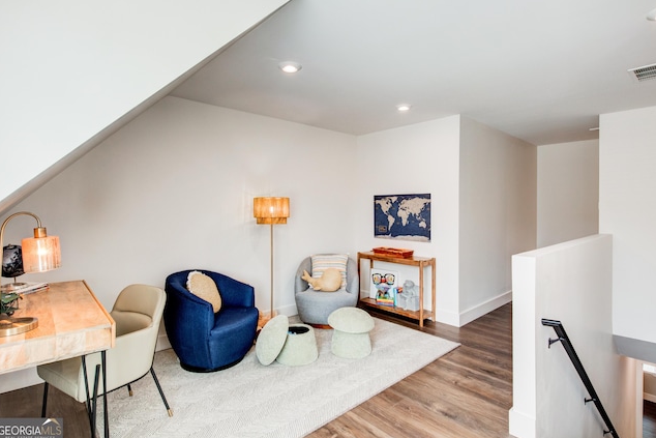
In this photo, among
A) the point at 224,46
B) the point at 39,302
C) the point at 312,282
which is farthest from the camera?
the point at 312,282

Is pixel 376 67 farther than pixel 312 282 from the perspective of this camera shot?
No

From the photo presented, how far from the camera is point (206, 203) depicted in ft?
12.5

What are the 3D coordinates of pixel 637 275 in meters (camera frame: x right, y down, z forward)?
(3.71, 0.68, 4.10)

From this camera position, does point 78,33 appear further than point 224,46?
No

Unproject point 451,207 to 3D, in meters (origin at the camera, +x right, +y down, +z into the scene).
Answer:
(1.55, -0.14, 4.28)

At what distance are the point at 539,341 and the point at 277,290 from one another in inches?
118

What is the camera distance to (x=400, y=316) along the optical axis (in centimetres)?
459

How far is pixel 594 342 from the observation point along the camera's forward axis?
3558mm

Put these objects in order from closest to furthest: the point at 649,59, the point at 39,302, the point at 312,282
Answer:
the point at 39,302
the point at 649,59
the point at 312,282

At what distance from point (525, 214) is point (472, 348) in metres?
3.28

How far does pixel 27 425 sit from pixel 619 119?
6.19 m

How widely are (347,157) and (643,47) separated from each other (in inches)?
137

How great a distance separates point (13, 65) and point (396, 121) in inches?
154

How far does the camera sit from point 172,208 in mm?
3547

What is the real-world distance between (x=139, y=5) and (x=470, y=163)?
3975 mm

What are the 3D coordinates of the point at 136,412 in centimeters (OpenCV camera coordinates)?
(-134, 136, 240)

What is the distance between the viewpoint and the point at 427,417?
7.81ft

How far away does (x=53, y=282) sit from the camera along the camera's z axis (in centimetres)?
282

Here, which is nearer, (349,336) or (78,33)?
(78,33)

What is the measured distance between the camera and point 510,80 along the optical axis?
9.98 ft

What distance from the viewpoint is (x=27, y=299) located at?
81.8 inches

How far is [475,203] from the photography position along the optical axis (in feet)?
14.9
